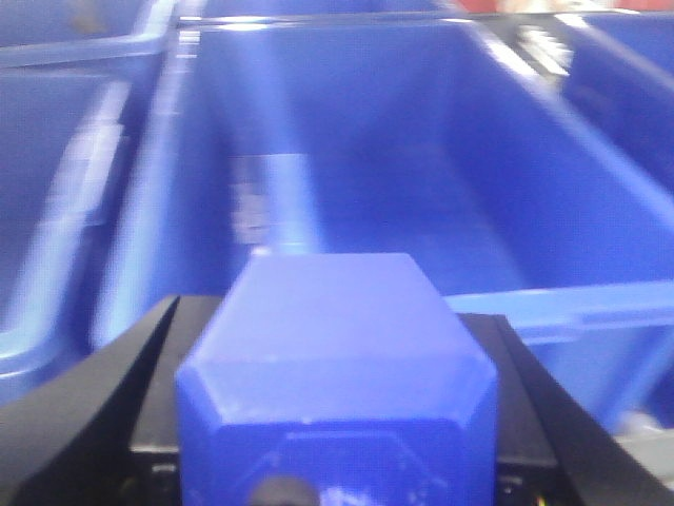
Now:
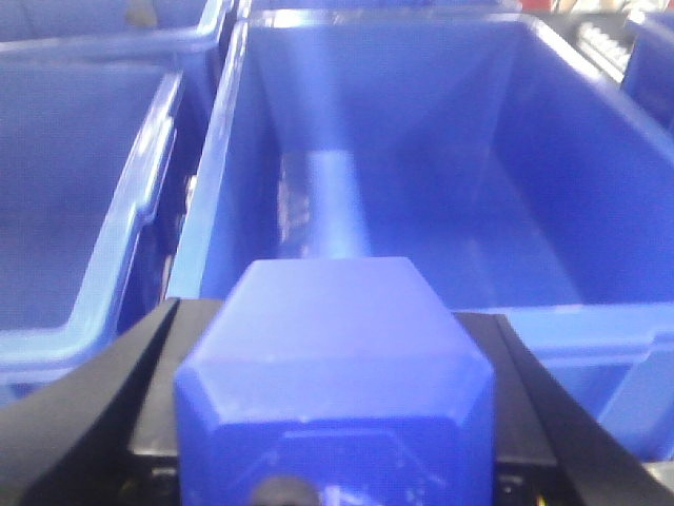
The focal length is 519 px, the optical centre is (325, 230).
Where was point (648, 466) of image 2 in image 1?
hidden
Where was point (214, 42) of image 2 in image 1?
[161, 48]
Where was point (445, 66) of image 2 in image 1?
[393, 68]
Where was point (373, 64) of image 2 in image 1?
[322, 67]
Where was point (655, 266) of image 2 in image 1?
[592, 252]
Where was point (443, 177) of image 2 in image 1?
[395, 176]
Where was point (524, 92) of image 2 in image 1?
[469, 92]
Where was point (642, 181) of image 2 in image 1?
[578, 173]
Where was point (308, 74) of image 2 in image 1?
[258, 77]
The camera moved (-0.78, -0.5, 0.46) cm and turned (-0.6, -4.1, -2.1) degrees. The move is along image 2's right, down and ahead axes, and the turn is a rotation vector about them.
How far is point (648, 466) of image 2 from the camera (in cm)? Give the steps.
Match in image 1: hidden, so can't triangulate
Depth by eye ≈ 35.2 cm
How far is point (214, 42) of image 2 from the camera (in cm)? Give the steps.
Match in image 1: (161, 48)
Lens distortion: small
Without the rotation = (161, 48) rotated by (0.6, 4.1, 2.1) degrees = (207, 40)
Shift in x = 207 − 214 = -7 px, too small to triangulate
Depth by eye ≈ 52.2 cm
